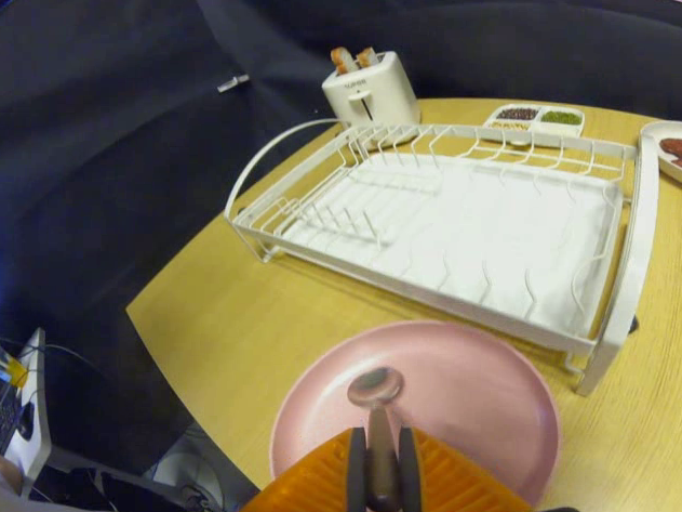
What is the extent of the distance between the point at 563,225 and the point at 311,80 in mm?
852

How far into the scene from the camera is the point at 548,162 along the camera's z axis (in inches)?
14.90

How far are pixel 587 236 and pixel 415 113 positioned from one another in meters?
0.388

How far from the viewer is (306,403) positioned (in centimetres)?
25.3

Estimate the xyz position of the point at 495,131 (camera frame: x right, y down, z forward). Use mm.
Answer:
(165, -163, 345)

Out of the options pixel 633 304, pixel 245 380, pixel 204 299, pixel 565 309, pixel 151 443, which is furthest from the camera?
pixel 151 443

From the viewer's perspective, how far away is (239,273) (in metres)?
0.466

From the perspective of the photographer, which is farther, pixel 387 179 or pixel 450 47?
pixel 450 47

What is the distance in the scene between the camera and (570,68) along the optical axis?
49.8 cm

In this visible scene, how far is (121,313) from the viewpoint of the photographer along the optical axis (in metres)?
0.877

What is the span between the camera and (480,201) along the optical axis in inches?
14.43

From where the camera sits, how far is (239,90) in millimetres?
897

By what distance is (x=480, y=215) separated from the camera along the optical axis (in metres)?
0.350

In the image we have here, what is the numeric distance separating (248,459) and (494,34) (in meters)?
0.867

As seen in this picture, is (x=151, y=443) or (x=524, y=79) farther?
(x=151, y=443)

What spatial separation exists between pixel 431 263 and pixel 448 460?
24.8 centimetres

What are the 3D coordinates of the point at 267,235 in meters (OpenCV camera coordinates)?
(-0.078, -0.026, 0.369)

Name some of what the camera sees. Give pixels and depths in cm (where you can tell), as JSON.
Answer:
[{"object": "pink plate", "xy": [485, 396], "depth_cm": 20.8}, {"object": "white dish rack", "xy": [442, 234], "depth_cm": 35.5}, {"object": "spoon", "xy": [377, 429]}]
